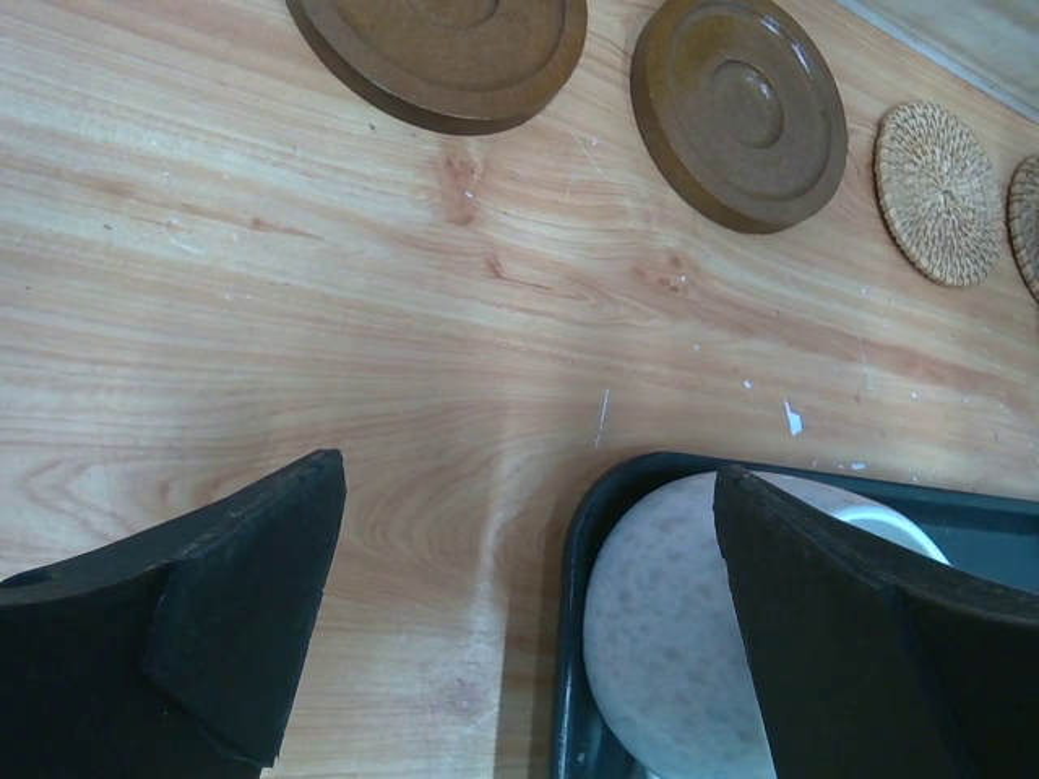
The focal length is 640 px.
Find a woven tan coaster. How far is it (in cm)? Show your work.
Position in the image: (935, 179)
Opposite edges: (917, 103), (959, 286)
Size in the image = √((959 - 917)² + (286 - 103)²) = 188 px
Real size ≈ 9.8 cm
Depth = focal length · real size / size in the image = 640 · 9.8 / 188 = 33.4 cm
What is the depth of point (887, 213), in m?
0.30
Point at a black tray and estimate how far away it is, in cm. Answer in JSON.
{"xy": [986, 534], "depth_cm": 30.9}
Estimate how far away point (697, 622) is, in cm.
15.5
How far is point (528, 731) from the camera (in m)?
0.20
